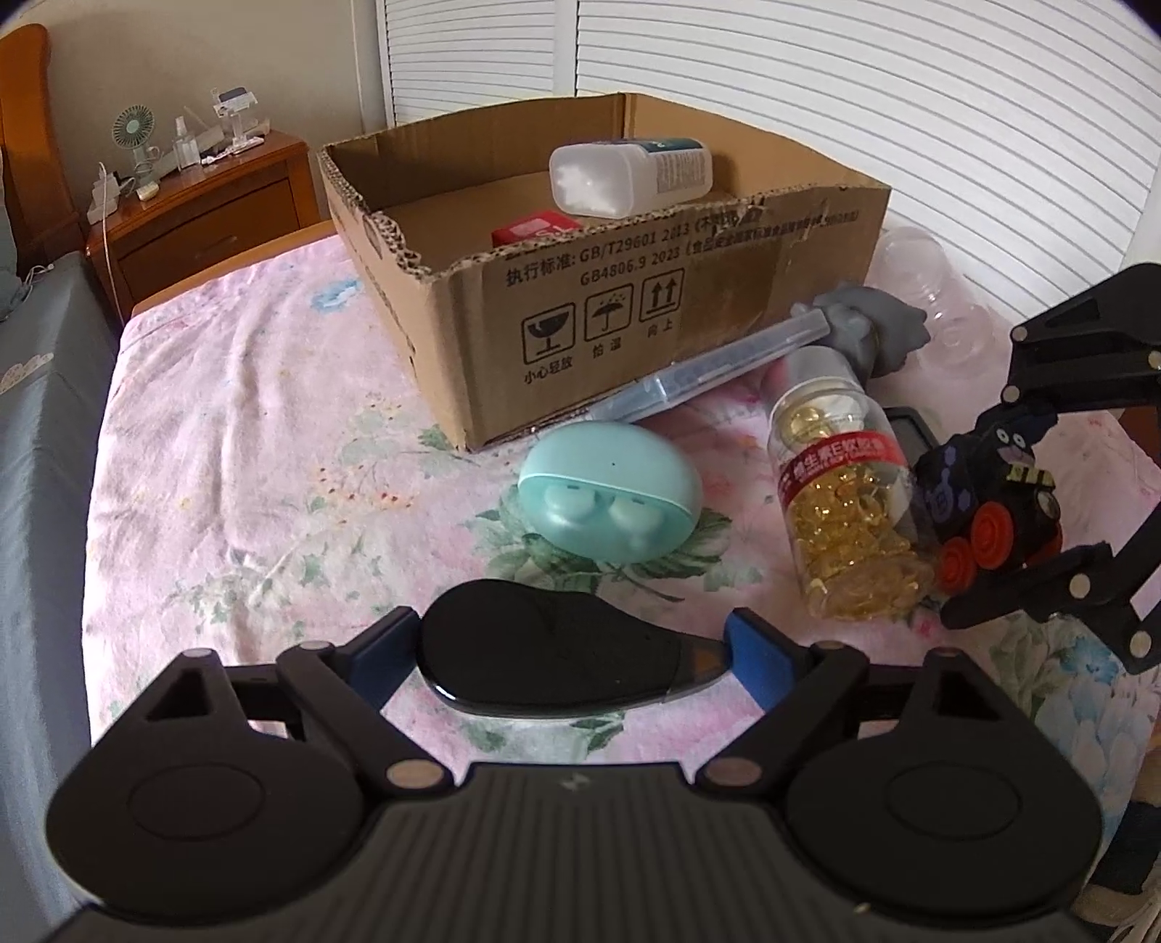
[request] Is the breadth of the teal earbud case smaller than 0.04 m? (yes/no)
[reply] No
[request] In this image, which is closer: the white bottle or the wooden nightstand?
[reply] The white bottle
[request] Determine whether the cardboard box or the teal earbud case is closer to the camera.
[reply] The teal earbud case
